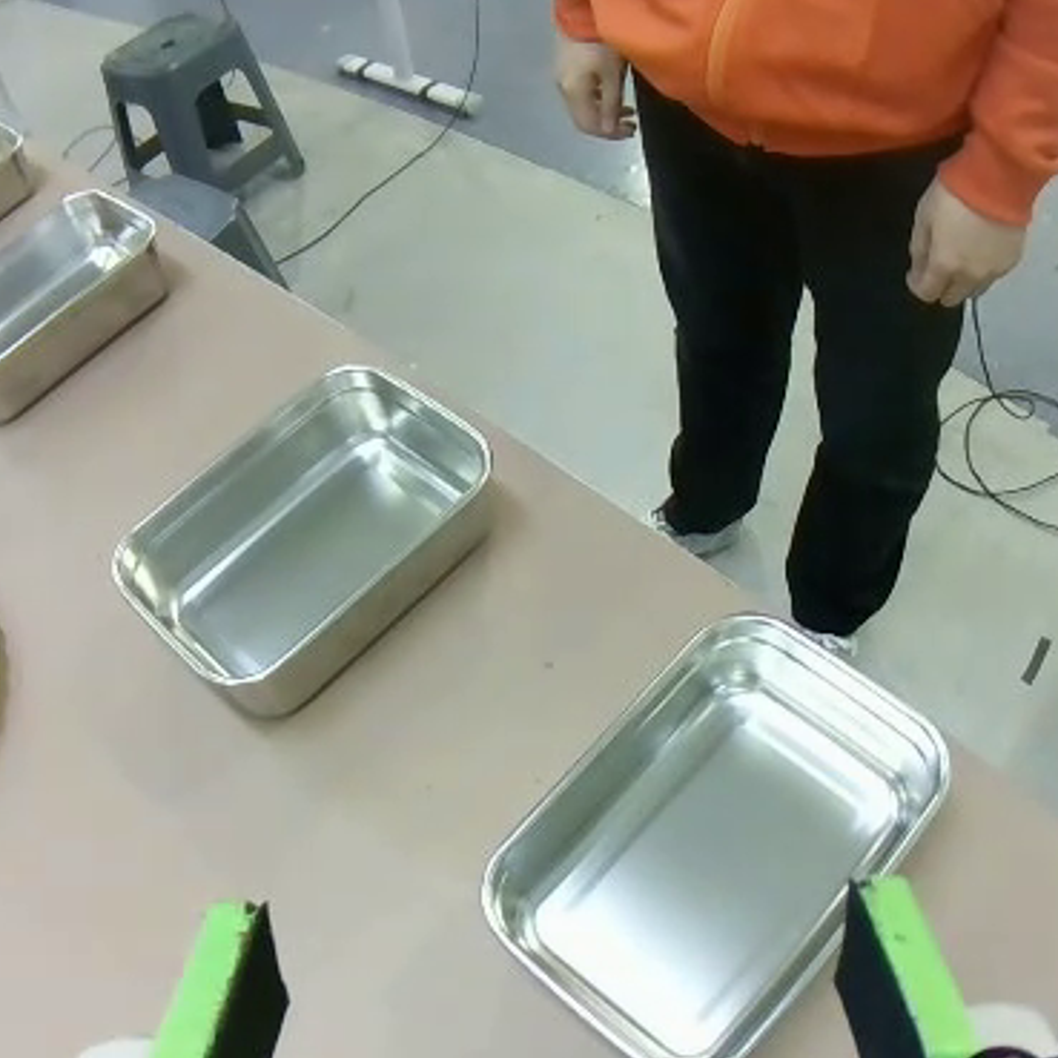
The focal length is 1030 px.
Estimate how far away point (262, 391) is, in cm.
63.2
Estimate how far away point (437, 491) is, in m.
0.569
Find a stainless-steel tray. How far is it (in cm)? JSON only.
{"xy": [316, 531], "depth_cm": 57.0}
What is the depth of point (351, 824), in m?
0.479
